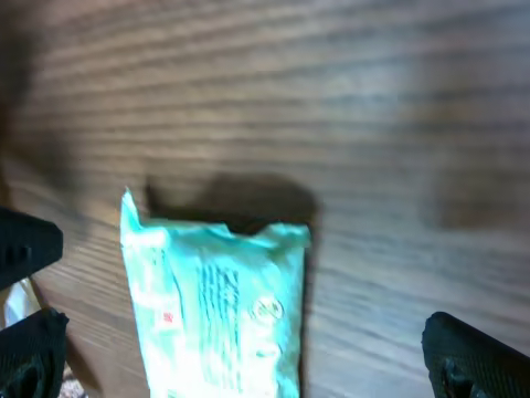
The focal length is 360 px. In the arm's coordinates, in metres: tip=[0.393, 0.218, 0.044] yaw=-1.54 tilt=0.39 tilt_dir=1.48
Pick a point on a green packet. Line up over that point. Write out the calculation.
Green packet: pixel (215, 280)
Spot straight below the gripper: (290, 263)
Offset right in the image ≈ -0.026 m
Offset up in the image ≈ -0.009 m
Image right, in the arm's axes = (cos(yaw), sin(yaw)) = (cos(-1.54), sin(-1.54)) = (0.031, -1.000)
Image up, in the arm's axes = (-sin(yaw), cos(yaw)) = (1.000, 0.031)
Move = offset right × image right + offset up × image up = -0.026 × (0.031, -1.000) + (-0.009) × (1.000, 0.031) = (-0.010, 0.026) m
Goal = tip + move = (0.393, 0.218) + (-0.010, 0.026) = (0.383, 0.244) m
Distance to move = √((-0.010)² + 0.026²) = 0.028 m
Lined up before the move (within 0.02 m)? 0.028 ≥ 0.02, so no
